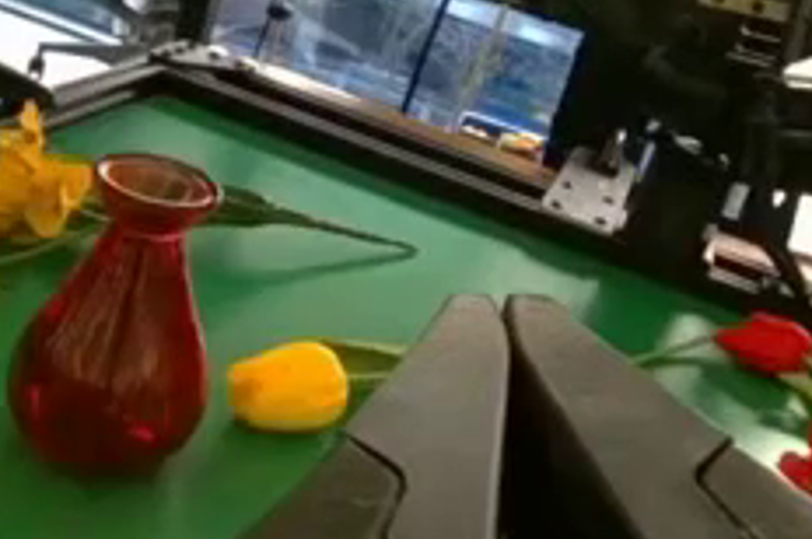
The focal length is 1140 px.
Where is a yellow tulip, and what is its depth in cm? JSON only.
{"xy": [285, 383], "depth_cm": 42.8}
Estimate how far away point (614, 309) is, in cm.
66.5
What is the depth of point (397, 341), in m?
0.552
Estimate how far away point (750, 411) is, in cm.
58.9
